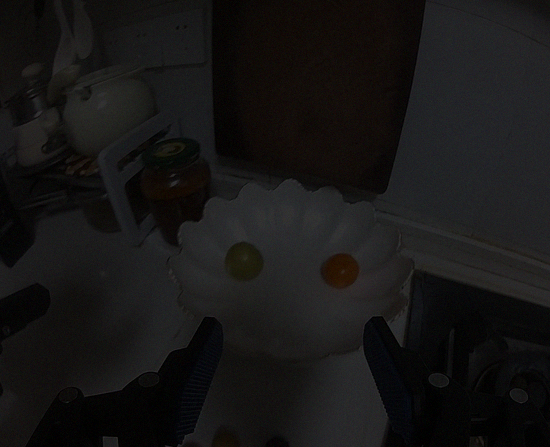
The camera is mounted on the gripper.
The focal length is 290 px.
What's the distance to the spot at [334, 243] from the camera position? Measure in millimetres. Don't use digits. Four hundred eighteen millimetres.
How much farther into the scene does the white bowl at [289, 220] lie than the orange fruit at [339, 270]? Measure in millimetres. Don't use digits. Ninety-three millimetres.
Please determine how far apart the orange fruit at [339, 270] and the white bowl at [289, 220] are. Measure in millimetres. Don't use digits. One hundred twenty-four millimetres.
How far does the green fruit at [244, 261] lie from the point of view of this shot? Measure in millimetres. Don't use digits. Three hundred forty-five millimetres.
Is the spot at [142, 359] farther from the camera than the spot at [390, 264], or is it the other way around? The spot at [390, 264].
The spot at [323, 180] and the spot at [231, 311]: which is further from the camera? The spot at [323, 180].
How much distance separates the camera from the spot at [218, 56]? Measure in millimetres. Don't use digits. Three hundred fifty-four millimetres.
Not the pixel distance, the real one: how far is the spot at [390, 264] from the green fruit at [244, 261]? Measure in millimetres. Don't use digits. One hundred seventy-nine millimetres.
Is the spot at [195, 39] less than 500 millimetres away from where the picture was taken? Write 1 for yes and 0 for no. 1
